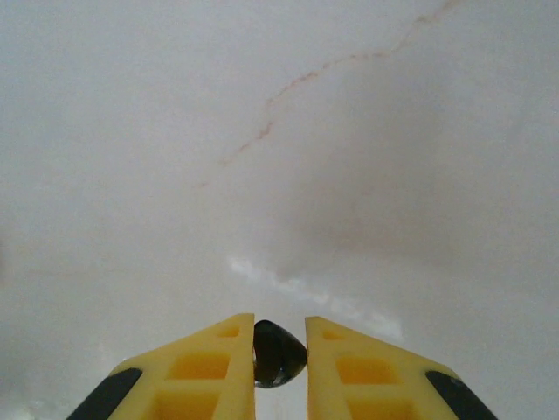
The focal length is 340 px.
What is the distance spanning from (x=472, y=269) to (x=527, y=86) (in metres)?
0.053

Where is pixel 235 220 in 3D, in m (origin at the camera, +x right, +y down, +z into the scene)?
(-0.015, 0.004, 0.122)

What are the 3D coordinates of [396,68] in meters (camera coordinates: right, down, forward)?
(0.033, -0.039, 0.093)

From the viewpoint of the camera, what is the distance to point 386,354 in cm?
7.0

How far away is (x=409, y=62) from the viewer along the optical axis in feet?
0.302

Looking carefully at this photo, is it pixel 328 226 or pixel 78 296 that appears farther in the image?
pixel 78 296

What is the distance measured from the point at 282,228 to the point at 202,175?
34mm

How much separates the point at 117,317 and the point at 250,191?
9.2 cm

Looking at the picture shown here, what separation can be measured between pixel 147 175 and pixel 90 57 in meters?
0.045

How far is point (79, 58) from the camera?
0.120m

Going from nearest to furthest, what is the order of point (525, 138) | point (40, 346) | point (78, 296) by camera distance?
1. point (525, 138)
2. point (78, 296)
3. point (40, 346)

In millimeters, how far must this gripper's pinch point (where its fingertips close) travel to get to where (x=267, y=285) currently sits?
33

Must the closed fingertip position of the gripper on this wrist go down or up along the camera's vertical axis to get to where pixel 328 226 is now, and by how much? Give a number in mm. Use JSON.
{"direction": "up", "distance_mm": 28}

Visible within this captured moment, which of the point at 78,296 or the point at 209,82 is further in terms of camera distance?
the point at 78,296

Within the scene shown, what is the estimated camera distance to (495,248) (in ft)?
0.328

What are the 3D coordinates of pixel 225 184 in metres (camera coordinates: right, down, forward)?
(-0.018, -0.009, 0.119)

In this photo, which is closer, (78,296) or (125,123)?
(125,123)

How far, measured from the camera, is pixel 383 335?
0.391 ft

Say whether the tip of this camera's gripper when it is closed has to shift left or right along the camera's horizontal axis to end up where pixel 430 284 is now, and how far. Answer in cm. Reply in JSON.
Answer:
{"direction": "right", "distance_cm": 4.7}

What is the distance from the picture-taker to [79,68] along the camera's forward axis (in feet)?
0.398

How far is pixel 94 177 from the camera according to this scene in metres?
0.134

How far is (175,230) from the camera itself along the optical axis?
131 millimetres

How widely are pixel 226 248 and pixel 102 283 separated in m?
0.066

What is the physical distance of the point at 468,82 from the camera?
0.090 metres

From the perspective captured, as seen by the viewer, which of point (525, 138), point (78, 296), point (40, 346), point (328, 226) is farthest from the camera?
point (40, 346)

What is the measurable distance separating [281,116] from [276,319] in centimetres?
7.4

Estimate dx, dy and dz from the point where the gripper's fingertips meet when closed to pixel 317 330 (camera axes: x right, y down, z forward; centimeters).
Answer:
(0.8, -0.5, -1.3)
